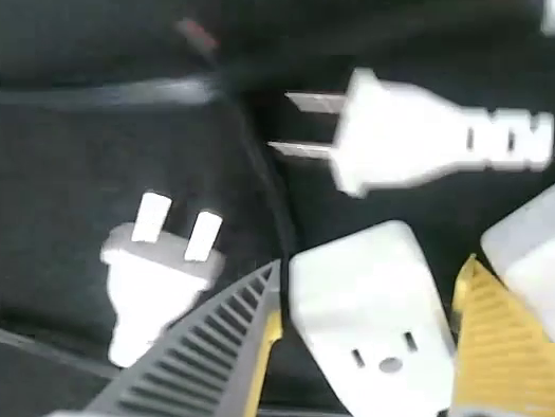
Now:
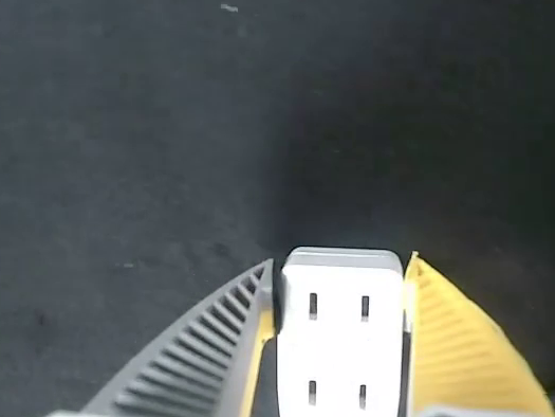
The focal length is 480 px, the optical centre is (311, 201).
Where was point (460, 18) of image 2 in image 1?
out of view
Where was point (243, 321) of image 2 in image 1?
on the gripper
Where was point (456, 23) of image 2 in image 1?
out of view
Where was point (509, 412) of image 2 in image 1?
on the gripper
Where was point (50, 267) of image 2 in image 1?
out of view
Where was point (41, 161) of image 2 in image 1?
out of view
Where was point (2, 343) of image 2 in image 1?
out of view
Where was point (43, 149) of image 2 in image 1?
out of view
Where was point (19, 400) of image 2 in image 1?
out of view
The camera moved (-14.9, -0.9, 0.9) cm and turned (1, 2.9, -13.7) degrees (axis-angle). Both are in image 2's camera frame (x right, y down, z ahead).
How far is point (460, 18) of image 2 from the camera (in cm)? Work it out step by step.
Same point in image 1: out of view, so can't triangulate
Depth ≈ 9.9 cm
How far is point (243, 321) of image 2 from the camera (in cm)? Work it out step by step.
Same point in image 1: it moves with the camera, so can't triangulate
Depth ≈ 10.2 cm
